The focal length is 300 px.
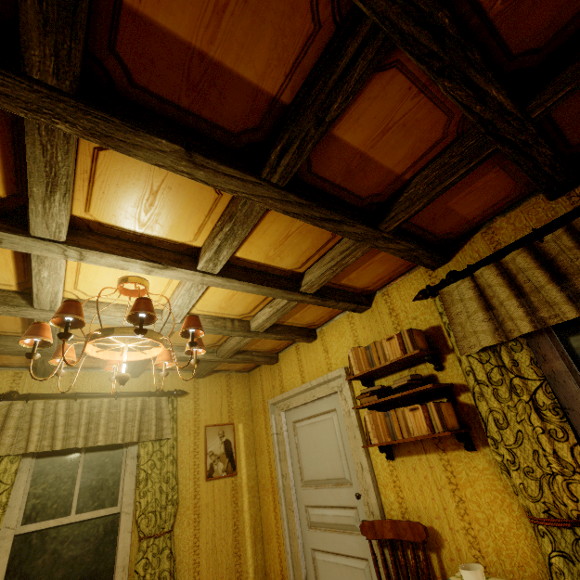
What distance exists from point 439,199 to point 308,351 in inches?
89.5

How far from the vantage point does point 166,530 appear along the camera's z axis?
314 centimetres

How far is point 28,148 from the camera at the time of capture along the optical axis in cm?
113

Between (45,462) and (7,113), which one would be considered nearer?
(7,113)

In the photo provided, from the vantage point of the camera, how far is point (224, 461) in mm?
3875

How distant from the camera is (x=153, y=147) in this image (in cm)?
119

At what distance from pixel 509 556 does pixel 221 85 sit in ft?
9.58

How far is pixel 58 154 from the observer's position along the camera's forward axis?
1.17 metres

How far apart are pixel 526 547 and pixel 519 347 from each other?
1144 millimetres

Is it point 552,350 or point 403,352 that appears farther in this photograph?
point 403,352

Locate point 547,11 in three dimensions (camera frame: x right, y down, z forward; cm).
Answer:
(95, -103, 111)

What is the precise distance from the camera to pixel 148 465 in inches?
130

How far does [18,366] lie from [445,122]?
4.36 metres

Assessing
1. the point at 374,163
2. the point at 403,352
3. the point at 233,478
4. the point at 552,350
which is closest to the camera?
the point at 374,163

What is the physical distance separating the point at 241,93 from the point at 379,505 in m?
3.02

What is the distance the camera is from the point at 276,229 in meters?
1.91

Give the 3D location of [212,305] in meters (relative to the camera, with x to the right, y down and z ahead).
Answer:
(-0.69, 0.14, 2.67)

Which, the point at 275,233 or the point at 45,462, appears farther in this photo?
the point at 45,462

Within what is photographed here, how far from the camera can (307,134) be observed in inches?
49.4

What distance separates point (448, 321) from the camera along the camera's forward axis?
207cm

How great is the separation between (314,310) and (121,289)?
70.0 inches

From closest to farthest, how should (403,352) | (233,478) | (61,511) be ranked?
(403,352) < (61,511) < (233,478)

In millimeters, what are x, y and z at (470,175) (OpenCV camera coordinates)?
(1066, -676, 1768)
